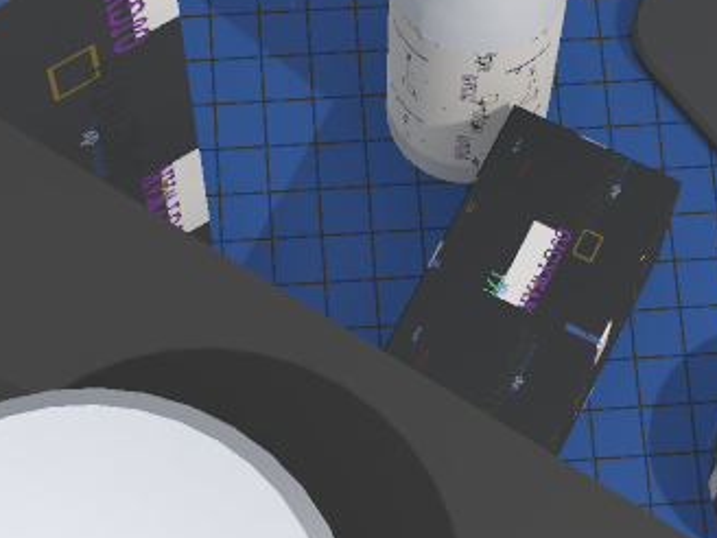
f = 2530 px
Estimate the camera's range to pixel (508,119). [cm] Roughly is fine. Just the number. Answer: 85
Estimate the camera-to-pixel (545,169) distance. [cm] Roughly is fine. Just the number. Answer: 85
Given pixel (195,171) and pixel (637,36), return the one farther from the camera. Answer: pixel (637,36)
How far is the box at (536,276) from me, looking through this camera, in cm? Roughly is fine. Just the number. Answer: 83
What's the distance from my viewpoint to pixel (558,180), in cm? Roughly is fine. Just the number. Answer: 84
